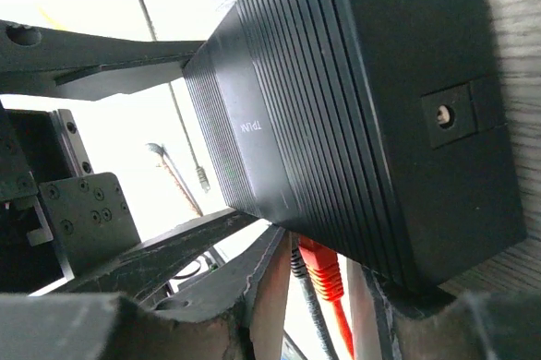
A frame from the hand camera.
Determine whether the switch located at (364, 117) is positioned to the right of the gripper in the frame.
yes

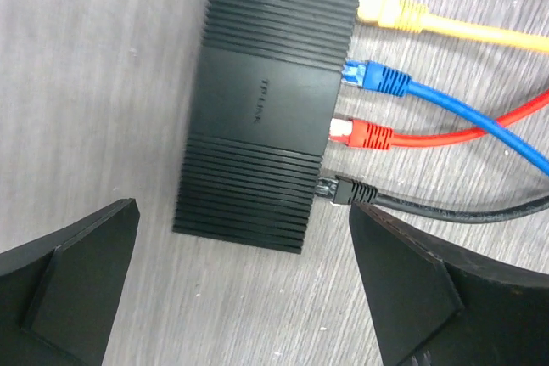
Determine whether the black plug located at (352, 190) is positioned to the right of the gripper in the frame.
yes

